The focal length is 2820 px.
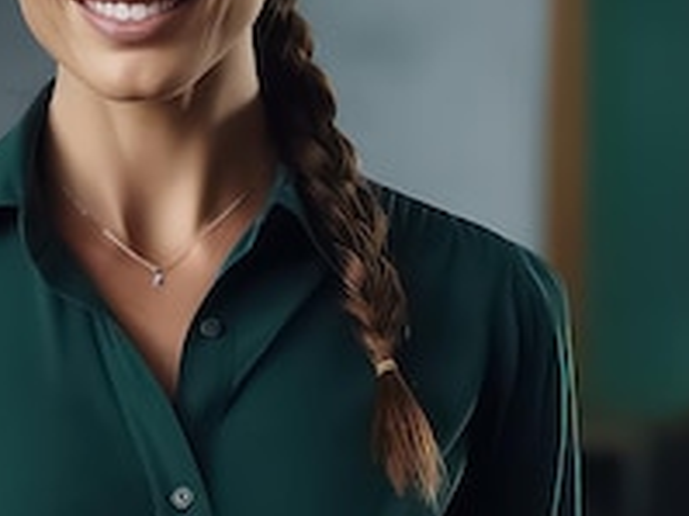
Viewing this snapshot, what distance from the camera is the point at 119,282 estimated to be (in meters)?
1.48

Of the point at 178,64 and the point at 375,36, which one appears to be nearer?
the point at 178,64

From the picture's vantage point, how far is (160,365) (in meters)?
1.45

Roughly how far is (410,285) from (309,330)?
6cm

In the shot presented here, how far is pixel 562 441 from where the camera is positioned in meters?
1.53

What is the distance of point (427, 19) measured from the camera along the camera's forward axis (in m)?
6.63

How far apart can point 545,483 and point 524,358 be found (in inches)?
2.8

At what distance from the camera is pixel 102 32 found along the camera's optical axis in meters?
1.38

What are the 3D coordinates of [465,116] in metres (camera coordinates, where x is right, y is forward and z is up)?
(0.28, 6.64, 0.33)

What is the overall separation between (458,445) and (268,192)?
0.17 metres

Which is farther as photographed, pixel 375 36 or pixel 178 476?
pixel 375 36

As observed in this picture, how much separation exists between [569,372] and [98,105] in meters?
0.29

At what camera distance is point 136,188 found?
150cm

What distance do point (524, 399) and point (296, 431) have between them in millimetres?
147

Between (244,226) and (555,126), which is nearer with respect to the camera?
(244,226)

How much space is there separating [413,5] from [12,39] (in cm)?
94

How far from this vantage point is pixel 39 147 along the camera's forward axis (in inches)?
59.5

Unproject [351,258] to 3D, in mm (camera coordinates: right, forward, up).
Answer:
(3, 1449, 0)

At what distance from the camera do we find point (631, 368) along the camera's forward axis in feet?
22.4

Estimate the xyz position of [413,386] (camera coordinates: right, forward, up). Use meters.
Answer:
(0.04, 1.45, -0.07)

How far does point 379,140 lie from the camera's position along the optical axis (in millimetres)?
6594
